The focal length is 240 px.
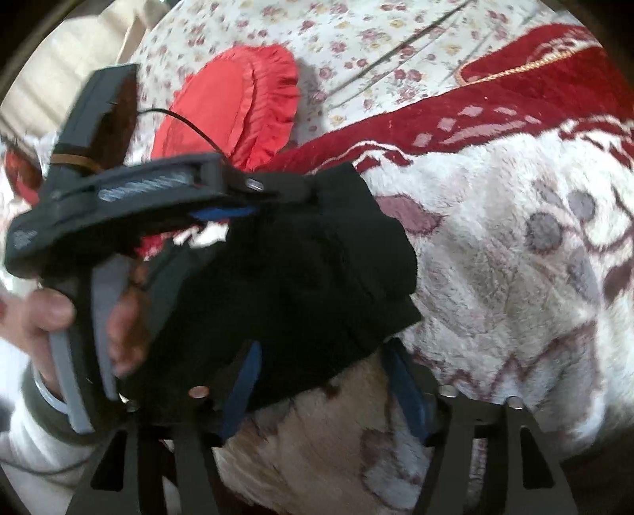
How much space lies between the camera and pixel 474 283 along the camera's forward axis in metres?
0.105

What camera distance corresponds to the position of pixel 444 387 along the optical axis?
0.075 metres

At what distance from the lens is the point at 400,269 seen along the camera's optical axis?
0.118 metres

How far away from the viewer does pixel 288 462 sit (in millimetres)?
120

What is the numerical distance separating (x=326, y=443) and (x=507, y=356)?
105 mm

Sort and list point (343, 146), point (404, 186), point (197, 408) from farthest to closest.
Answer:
point (343, 146), point (404, 186), point (197, 408)

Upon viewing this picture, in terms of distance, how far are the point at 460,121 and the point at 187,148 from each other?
16.06 inches

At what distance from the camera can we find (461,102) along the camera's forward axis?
16.2 centimetres

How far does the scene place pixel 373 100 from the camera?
0.326m

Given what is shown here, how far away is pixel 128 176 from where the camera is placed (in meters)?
0.064

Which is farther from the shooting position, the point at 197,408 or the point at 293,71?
the point at 293,71

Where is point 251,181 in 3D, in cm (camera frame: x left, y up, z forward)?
(3.4, 5.0, 11.3)

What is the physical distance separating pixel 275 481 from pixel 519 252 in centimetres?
19.5

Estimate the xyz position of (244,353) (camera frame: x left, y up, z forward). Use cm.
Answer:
(3.2, -3.2, 10.0)

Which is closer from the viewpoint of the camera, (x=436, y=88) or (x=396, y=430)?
(x=396, y=430)

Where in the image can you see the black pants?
(302, 278)

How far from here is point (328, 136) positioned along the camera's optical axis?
26.4 centimetres

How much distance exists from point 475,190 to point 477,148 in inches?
1.72
